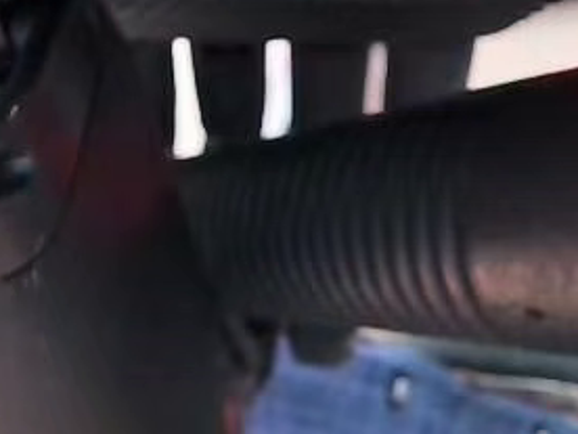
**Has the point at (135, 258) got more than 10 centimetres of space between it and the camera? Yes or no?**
No

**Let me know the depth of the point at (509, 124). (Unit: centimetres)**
7.7 centimetres

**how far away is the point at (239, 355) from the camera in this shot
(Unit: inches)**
3.8 inches

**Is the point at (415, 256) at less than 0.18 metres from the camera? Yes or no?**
Yes

